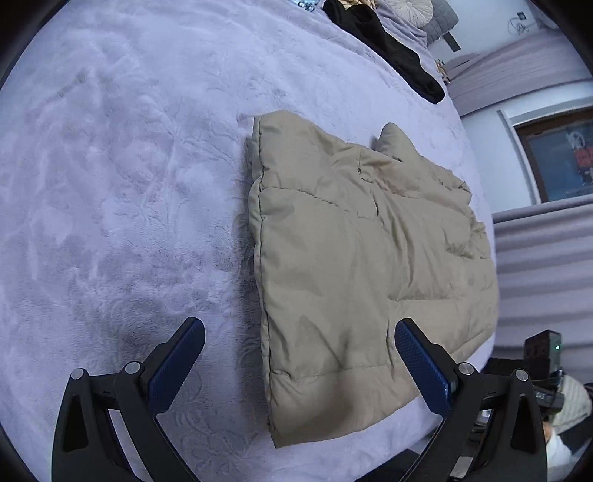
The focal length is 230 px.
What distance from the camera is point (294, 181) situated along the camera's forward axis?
14.5cm

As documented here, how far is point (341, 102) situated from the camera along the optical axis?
279 mm

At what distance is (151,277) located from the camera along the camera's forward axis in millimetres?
129

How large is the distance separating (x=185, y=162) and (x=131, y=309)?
0.379 ft

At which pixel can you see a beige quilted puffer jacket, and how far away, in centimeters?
[355, 267], 15.3 centimeters

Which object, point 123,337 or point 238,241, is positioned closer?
point 123,337

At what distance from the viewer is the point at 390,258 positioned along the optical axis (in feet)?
0.591

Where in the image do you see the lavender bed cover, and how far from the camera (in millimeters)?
(111, 193), 117 millimeters

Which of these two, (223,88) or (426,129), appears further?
(426,129)

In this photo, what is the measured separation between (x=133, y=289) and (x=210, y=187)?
0.314ft

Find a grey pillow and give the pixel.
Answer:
[440,18]

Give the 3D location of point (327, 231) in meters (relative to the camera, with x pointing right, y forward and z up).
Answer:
(0.018, 0.145, 0.014)

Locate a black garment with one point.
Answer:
(389, 48)

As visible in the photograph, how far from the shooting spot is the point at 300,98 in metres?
0.236

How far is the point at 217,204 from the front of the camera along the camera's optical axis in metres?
0.166

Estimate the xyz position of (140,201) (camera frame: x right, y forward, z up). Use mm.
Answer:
(-112, 131, 37)

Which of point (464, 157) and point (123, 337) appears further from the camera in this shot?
point (464, 157)

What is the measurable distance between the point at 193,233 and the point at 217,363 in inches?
3.74

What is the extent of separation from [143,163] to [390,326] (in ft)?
0.762

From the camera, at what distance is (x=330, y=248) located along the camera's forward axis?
0.470 ft

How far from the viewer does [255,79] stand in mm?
201
